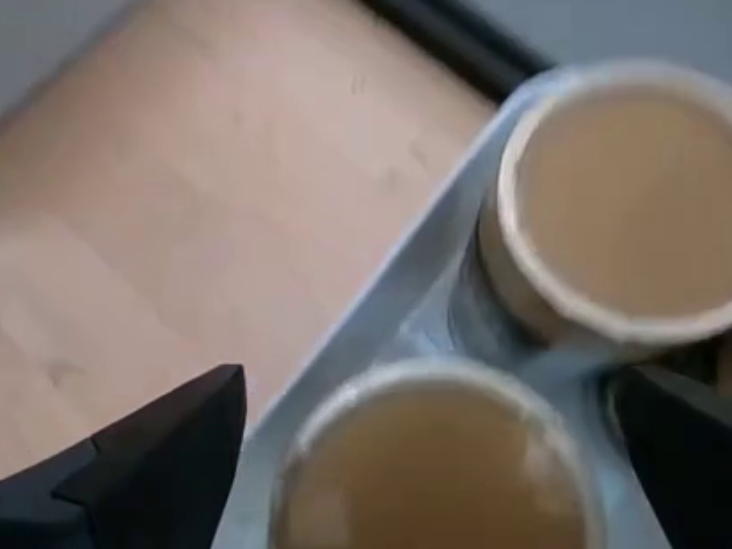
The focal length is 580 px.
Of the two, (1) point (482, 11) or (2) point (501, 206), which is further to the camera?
(1) point (482, 11)

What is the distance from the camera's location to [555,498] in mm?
94

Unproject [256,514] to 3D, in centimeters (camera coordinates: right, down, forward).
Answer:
(-3.9, 8.5, 20.1)

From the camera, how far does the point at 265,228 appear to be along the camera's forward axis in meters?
0.235

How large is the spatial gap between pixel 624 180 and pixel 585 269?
0.067 ft

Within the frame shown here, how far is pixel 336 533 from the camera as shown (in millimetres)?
96

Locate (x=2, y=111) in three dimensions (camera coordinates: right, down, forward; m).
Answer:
(-0.155, -0.070, 0.247)

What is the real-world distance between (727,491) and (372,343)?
0.145 metres

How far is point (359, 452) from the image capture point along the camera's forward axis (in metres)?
0.099

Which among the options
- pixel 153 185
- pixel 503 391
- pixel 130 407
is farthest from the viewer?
pixel 153 185

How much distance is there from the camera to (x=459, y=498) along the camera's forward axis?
0.314 ft

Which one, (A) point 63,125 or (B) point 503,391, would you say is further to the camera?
(A) point 63,125

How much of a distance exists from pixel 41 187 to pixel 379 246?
0.478ft

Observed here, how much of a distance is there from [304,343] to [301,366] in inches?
0.96

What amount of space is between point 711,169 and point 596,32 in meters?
0.162

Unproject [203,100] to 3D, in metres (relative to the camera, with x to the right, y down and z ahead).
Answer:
(-0.070, -0.075, 0.252)

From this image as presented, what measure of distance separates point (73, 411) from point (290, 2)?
0.644ft

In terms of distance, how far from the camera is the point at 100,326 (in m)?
0.228

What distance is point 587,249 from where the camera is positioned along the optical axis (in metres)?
0.108

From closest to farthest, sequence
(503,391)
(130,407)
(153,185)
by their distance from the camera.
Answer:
1. (503,391)
2. (130,407)
3. (153,185)

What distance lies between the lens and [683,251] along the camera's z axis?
0.346ft

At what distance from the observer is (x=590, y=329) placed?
105mm

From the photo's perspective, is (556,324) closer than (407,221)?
Yes
